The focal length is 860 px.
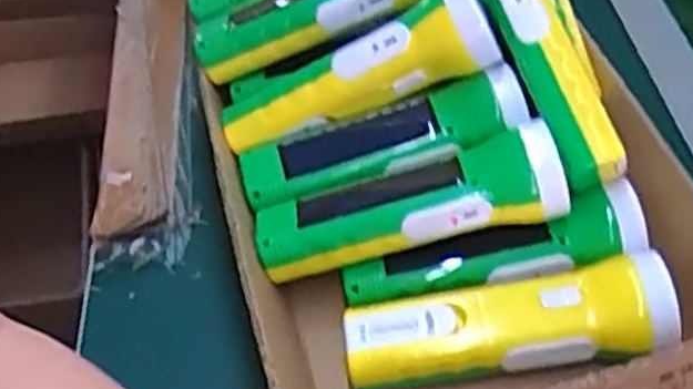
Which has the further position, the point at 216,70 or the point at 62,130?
the point at 62,130

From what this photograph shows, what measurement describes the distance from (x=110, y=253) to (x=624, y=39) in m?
0.416

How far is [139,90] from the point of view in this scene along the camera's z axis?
23.68 inches

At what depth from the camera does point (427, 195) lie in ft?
1.489

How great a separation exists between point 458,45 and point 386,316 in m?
0.149

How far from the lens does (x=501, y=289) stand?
0.452m

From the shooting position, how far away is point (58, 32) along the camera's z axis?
4.473ft

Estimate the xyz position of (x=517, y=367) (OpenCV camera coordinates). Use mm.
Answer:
(87, 88, 437)

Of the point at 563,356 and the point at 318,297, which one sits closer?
the point at 563,356

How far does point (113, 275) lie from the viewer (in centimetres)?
53.9

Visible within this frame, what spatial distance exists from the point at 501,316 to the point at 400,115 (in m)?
0.134

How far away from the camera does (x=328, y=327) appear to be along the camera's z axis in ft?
1.593

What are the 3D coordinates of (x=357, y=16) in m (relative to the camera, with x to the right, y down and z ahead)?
(0.007, -0.107, 0.514)

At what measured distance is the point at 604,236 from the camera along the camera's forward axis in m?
0.460

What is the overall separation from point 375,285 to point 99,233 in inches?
7.31

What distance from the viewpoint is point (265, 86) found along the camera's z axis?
1.718 feet

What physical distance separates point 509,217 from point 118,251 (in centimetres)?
25.0

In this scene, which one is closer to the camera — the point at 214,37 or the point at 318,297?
the point at 318,297

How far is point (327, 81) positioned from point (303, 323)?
0.453 ft

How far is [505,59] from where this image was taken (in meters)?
0.491

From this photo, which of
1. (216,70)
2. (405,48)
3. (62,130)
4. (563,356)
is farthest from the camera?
(62,130)

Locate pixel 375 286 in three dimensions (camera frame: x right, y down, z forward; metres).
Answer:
(0.016, 0.050, 0.470)

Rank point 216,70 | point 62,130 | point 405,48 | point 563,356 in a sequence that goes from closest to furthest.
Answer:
1. point 563,356
2. point 405,48
3. point 216,70
4. point 62,130
